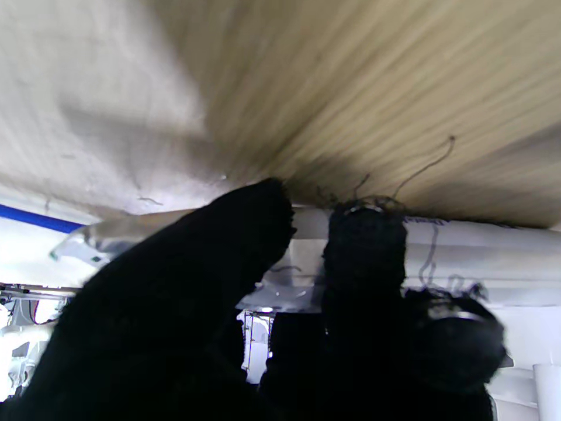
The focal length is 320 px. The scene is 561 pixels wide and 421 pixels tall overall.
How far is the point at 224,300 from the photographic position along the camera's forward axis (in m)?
0.067

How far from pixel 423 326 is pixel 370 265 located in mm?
19

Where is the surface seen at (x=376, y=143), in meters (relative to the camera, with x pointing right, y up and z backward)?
(0.022, 0.015, -0.072)

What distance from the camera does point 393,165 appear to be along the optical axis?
0.081 m

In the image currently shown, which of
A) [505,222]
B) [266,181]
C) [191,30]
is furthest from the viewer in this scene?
[505,222]

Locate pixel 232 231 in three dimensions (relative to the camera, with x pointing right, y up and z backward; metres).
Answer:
(-0.011, -0.005, -0.073)

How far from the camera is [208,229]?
0.070 meters

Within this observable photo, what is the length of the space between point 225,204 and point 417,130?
4.6cm

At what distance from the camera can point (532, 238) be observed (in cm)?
11.2

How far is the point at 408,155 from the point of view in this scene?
0.250 feet

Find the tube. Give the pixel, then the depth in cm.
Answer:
(484, 260), 10.6 cm

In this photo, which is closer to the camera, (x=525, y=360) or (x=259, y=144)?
(x=259, y=144)

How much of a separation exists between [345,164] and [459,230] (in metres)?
0.054

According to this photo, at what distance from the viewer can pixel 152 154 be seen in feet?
0.282

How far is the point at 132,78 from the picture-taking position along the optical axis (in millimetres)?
58

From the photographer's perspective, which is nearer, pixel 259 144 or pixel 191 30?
pixel 191 30

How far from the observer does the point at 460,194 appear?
9.6cm

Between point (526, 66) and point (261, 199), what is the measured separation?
5.8cm
